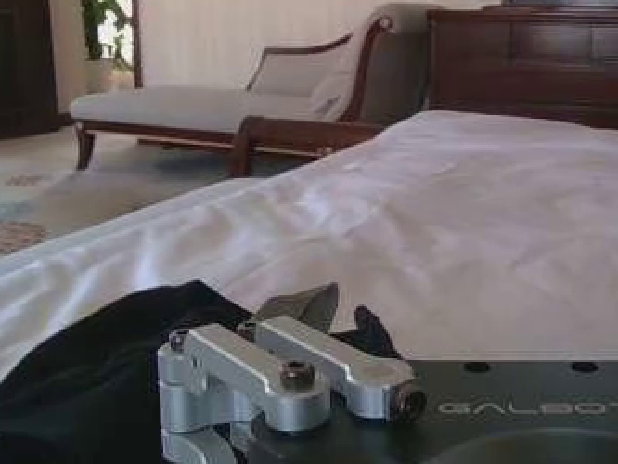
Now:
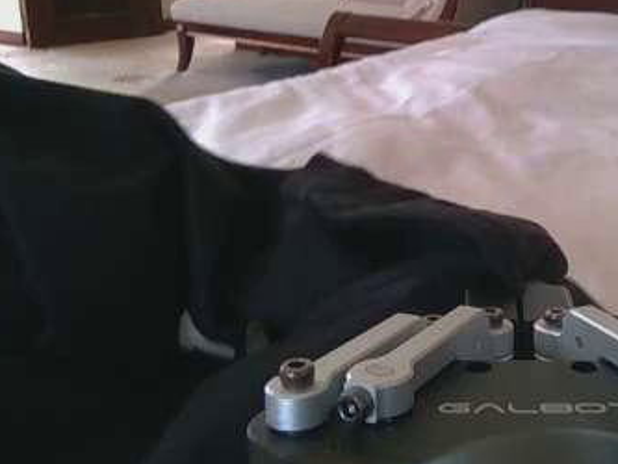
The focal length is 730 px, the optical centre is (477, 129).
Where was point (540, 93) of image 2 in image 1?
[442, 206]
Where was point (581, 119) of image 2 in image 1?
[477, 231]
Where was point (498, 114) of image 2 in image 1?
[406, 230]
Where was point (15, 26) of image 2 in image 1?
out of view
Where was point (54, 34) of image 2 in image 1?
out of view
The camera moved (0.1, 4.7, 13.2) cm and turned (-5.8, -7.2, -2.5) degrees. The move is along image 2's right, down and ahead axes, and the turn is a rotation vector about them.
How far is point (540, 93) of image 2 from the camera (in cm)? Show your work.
Match in image 1: (442, 206)
Lens distortion: small
With the camera's turn undone = (442, 206) rotated by (5.8, 7.2, 2.5) degrees = (532, 132)
Parallax in y = 132 - 93 = 39 px
Pixels from centre = 132 - 129 = 3 px
Depth = (focal length * move down - pixels from centre * move ahead) / parallax = (730 * 4.7 - 3 * 13.2) / 39 = (3431 - 39.6) / 39 = 3391.4 / 39 = 87.0 cm
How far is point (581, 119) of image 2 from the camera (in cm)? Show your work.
Match in image 1: (477, 231)
Lens distortion: small
With the camera's turn undone = (477, 231) rotated by (5.8, 7.2, 2.5) degrees = (566, 159)
Parallax in y = 159 - 119 = 40 px
Pixels from centre = 159 - 129 = 30 px
Depth = (focal length * move down - pixels from centre * move ahead) / parallax = (730 * 4.7 - 30 * 13.2) / 40 = (3431 - 396) / 40 = 3035 / 40 = 75.9 cm
